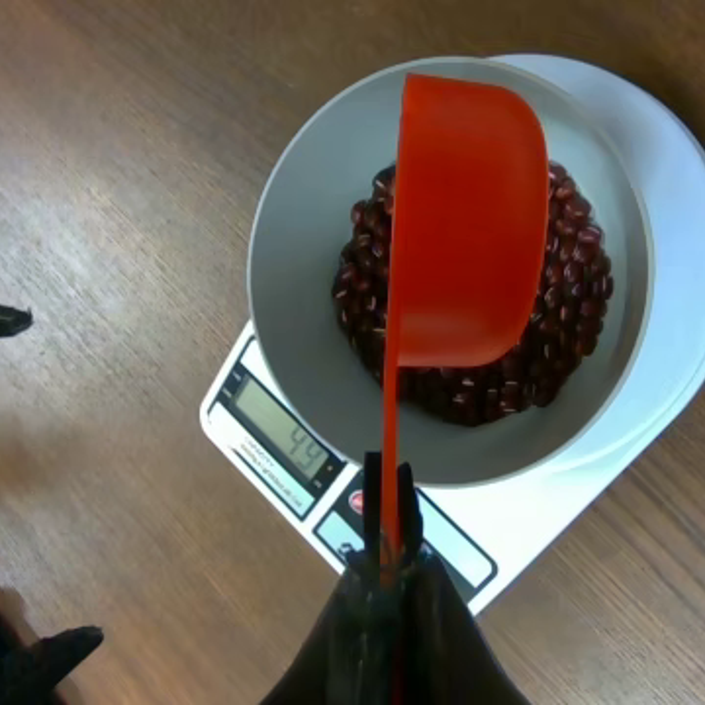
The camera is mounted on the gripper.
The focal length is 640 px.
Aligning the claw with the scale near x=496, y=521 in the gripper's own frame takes 3.4 centimeters to the right and 9.0 centimeters down.
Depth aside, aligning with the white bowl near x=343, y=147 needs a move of 2.1 centimeters to the left and 4.6 centimeters up.
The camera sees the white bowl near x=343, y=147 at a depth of 20.2 centimeters.
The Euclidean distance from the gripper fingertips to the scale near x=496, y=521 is 15.7 centimeters.
